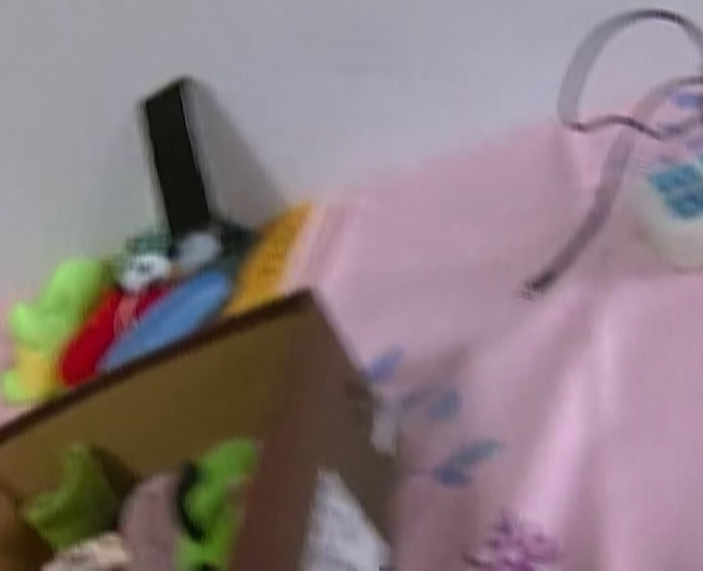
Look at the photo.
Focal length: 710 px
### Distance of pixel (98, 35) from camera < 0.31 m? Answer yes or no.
no

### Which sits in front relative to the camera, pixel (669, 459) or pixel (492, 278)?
Pixel (669, 459) is closer.

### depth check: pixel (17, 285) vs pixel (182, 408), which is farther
Farther: pixel (17, 285)

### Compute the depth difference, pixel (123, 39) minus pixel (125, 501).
0.237 m, approximately.

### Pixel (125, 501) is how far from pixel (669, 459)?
About 0.361 m.

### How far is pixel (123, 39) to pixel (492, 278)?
Straight line: 0.483 m.

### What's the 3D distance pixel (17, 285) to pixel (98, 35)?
I get 0.380 m.

